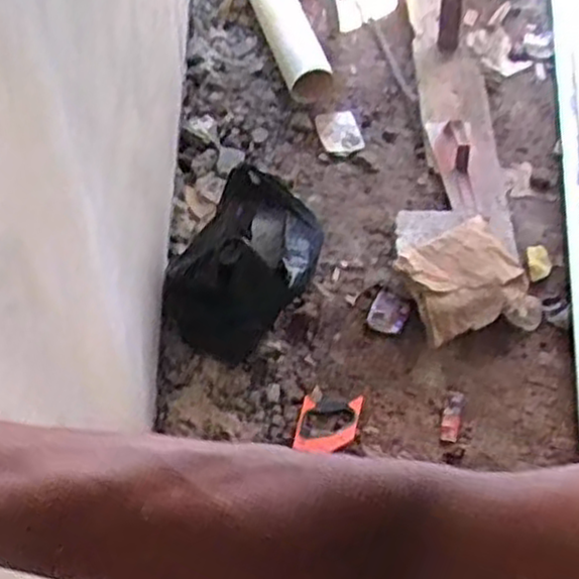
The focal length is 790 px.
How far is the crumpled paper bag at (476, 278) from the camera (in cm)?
172.0
